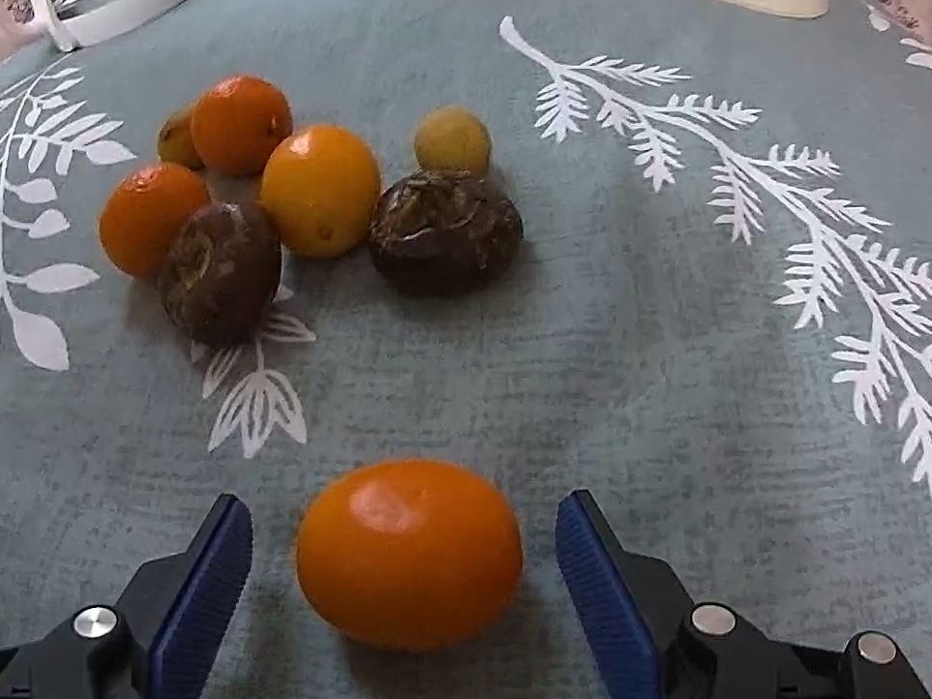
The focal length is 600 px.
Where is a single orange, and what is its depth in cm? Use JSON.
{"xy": [410, 554], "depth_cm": 9.3}
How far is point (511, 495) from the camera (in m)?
0.128
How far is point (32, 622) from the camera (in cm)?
11.9
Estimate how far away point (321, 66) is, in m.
0.262
